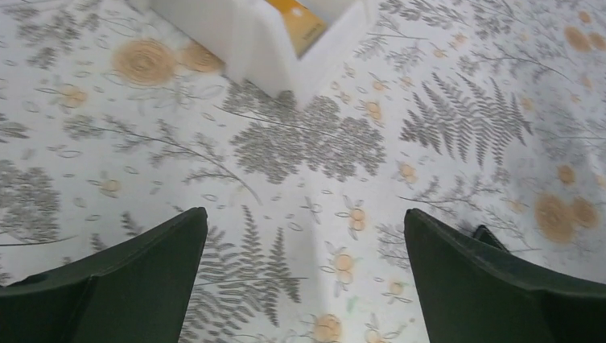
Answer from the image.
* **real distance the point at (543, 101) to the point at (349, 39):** 0.245 m
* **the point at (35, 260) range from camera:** 0.189 m
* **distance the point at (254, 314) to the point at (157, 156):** 0.118 m
